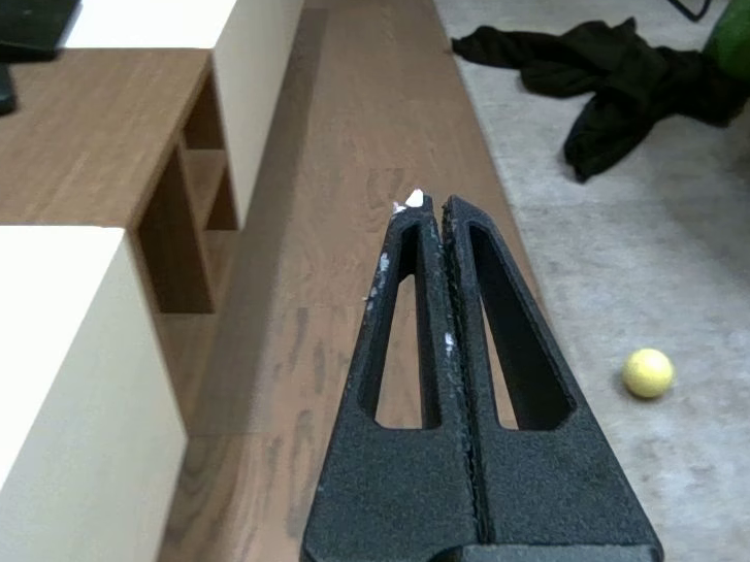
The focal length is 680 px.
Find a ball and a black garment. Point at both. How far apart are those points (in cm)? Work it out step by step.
Ball: pixel (649, 369), depth: about 89.6 cm
Black garment: pixel (649, 80), depth: about 150.7 cm
Gap in the image plane: about 58.9 cm
Depth gap = 150.7 - 89.6 = 61.1 cm
Straight-line distance = sqrt(gap in the image plane^2 + depth gap^2) = sqrt(58.9^2 + 61.1^2) = 84.9 cm
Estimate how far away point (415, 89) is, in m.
1.659
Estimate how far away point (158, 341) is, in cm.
65.9
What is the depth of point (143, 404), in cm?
61.1
